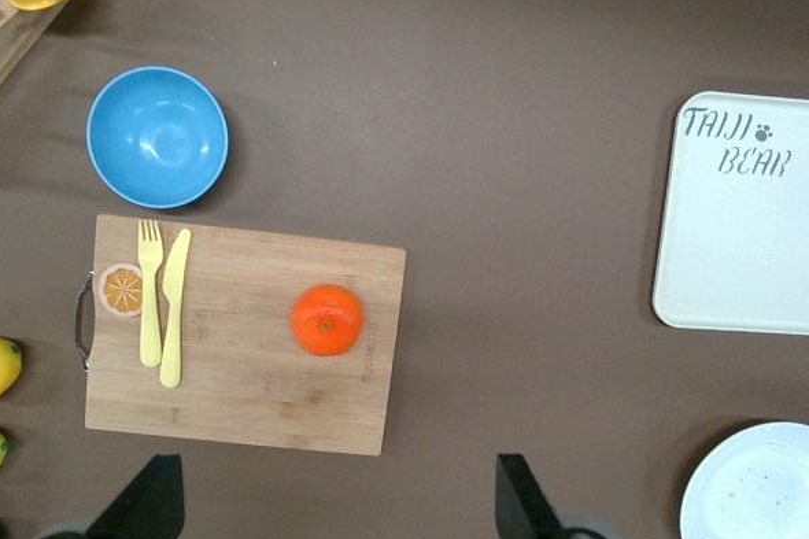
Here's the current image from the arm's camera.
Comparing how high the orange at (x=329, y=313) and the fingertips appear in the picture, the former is higher.
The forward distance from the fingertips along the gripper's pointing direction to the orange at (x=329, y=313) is 359 millimetres.
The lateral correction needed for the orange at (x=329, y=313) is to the left.
